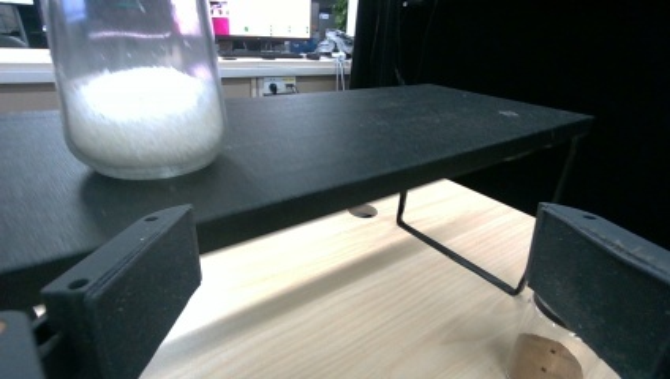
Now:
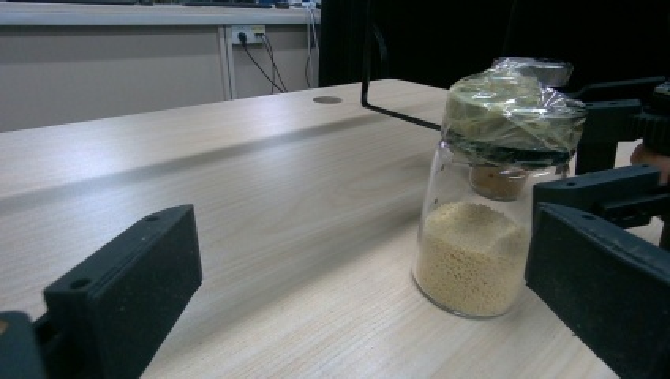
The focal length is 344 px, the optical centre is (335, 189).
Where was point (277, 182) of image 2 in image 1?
[322, 367]
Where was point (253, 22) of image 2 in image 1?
[285, 74]
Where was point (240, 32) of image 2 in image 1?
[272, 83]
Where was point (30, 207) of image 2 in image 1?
out of view
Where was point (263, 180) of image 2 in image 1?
[309, 364]
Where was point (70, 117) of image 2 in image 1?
hidden
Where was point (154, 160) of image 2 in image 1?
[203, 320]
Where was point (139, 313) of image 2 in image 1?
on the gripper
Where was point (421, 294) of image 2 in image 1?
out of view
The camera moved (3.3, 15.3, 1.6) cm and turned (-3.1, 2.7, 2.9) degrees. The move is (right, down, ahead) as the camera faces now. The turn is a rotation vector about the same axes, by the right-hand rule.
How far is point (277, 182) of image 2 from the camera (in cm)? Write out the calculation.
Same point in image 1: (322, 367)
Lens distortion: small
Corrected for the turn = (322, 367) rotated by (3.1, -2.7, -2.9) degrees = (315, 345)
Parallax in y = 345 - 182 = 163 px
Pixels from centre = 345 - 189 = 156 px
Depth = (focal length * move down - pixels from centre * move ahead) / parallax = (344 * 15.3 - 156 * 1.6) / 163 = (5263.2 - 249.6) / 163 = 5013.6 / 163 = 30.8 cm
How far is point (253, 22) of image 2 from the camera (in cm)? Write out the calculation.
Same point in image 1: (285, 74)
Lens distortion: small
Corrected for the turn = (285, 74) rotated by (3.1, -2.7, -2.9) degrees = (261, 55)
Parallax in y = 55 - 22 = 33 px
Pixels from centre = 55 - 189 = -134 px
Depth = (focal length * move down - pixels from centre * move ahead) / parallax = (344 * 15.3 - (-134) * 1.6) / 33 = (5263.2 - (-214.4)) / 33 = 5477.6 / 33 = 166.0 cm
